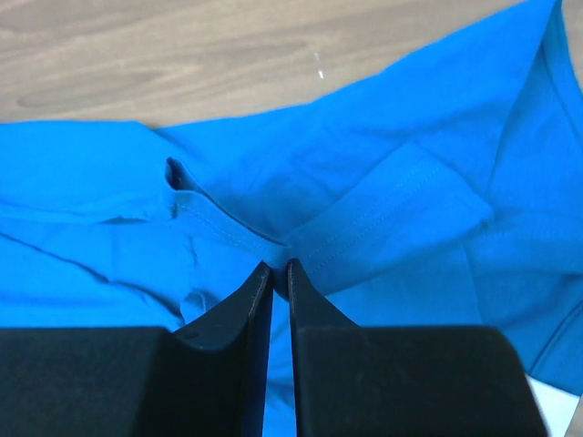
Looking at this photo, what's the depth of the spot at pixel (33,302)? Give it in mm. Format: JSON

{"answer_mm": 301}

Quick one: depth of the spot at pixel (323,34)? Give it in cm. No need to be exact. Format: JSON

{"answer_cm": 21}

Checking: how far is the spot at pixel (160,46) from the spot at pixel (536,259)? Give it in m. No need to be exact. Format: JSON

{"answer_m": 0.26}

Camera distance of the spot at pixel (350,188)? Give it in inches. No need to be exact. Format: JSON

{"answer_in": 8}

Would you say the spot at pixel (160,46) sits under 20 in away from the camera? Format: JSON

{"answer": true}

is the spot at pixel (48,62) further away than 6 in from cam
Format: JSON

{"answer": true}

